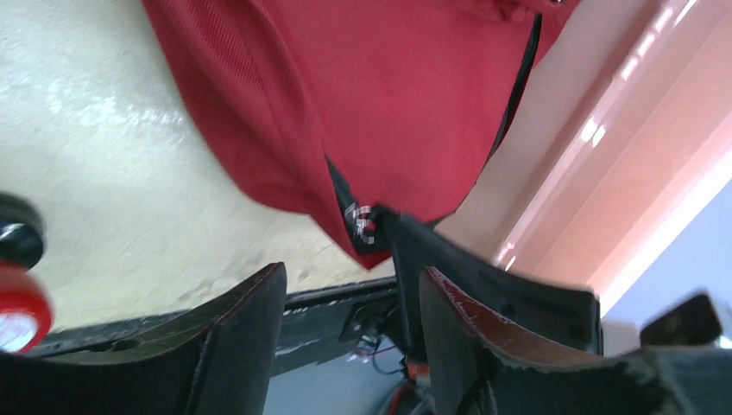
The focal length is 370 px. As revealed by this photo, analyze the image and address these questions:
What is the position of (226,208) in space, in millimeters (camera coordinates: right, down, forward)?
(-106, 0, 273)

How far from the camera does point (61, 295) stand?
231 mm

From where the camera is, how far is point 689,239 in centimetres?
31.9

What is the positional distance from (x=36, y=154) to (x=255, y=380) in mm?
167

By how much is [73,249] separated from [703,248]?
47.5 cm

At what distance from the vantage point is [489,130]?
1.150ft

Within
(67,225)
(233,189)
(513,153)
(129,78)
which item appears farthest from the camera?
(513,153)

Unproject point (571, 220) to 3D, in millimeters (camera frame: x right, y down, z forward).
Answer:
(196, 12, 362)

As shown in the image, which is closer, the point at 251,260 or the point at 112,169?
the point at 112,169

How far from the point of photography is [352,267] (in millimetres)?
440

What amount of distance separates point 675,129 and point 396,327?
15.80 inches

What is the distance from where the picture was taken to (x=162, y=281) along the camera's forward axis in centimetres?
27.5

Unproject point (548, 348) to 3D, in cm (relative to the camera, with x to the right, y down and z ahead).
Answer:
(3.3, 2.6, 6.9)

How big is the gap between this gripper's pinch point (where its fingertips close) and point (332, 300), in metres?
0.323

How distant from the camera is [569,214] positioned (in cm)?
36.2

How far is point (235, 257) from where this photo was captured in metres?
0.309

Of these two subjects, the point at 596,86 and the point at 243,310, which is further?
the point at 596,86

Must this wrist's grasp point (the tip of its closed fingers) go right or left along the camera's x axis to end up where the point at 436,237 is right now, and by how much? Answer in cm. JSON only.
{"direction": "right", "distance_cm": 4.5}

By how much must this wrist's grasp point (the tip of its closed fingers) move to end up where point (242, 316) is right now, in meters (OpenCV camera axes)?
(-0.026, 0.003, -0.053)

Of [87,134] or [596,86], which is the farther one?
[596,86]

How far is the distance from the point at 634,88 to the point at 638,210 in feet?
0.348

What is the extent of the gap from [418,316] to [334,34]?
0.174 metres

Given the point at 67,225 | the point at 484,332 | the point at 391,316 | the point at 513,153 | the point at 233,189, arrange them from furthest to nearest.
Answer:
the point at 391,316, the point at 513,153, the point at 233,189, the point at 67,225, the point at 484,332

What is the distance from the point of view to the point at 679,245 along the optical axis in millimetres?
322

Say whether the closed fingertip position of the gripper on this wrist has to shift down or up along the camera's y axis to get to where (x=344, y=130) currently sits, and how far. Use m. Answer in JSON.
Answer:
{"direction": "up", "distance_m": 0.079}

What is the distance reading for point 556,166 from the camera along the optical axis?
1.155 feet

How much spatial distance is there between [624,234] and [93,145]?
0.408 metres
